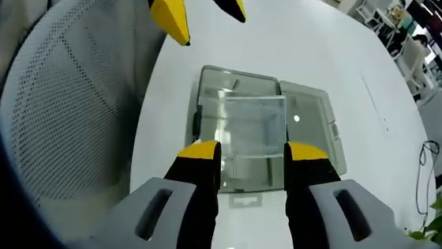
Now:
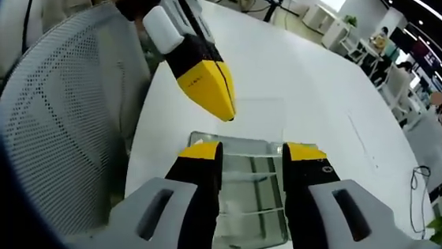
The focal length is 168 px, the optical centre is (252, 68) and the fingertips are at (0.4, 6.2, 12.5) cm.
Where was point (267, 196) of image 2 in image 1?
[275, 138]
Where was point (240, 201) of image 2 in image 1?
[248, 141]
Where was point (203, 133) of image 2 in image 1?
[214, 68]
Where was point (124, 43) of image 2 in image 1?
out of view
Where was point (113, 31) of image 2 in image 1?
out of view
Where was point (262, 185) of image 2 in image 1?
[271, 125]
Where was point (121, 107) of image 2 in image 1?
[138, 54]
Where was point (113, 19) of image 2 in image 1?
out of view
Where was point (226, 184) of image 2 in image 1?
[235, 122]
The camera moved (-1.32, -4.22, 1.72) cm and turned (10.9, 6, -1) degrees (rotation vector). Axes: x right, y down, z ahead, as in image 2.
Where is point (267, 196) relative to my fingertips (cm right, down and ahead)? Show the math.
Match in image 1: (275, 138)
Lens distortion: too large to triangulate
Depth ≈ 18.5 cm
Right of the camera ≈ 2.0 cm
Down from the camera ≈ 18.0 cm
From the fingertips = (right, down, depth) - fingertips = (2.0, 18.0, 18.5) - (0.4, 6.2, 12.5) = (1.6, 11.8, 6.0) cm
Between the fingers? no
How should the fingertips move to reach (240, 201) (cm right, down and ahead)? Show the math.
Match in image 1: (248, 141)
Lens distortion: too large to triangulate
Depth ≈ 18.0 cm
Right of the camera ≈ -1.8 cm
Down from the camera ≈ 18.5 cm
From the fingertips = (right, down, depth) - fingertips = (-1.8, 18.5, 18.0) - (0.4, 6.2, 12.5) = (-2.2, 12.3, 5.5) cm
Between the fingers? no
